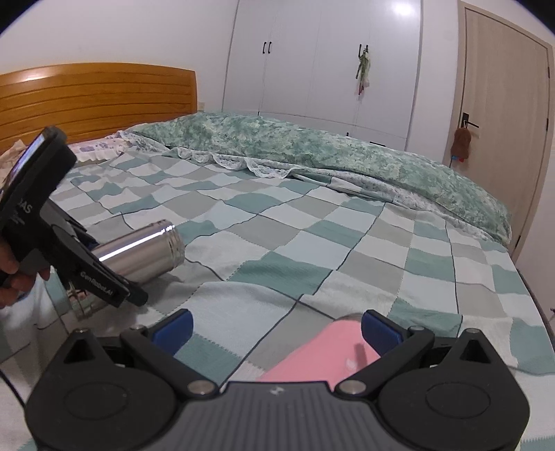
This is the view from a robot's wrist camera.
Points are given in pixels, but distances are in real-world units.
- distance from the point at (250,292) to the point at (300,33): 2.319 m.
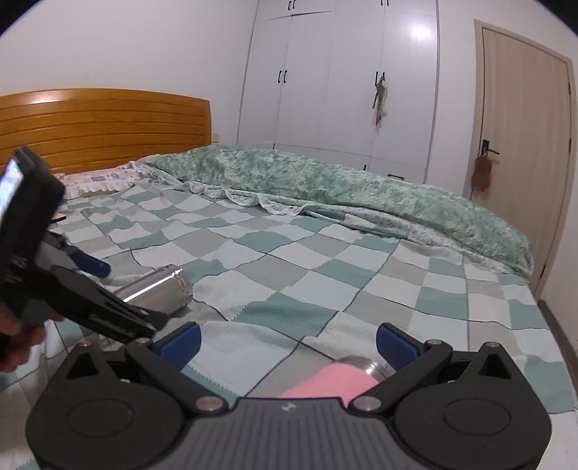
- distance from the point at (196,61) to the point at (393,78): 1.554 m.
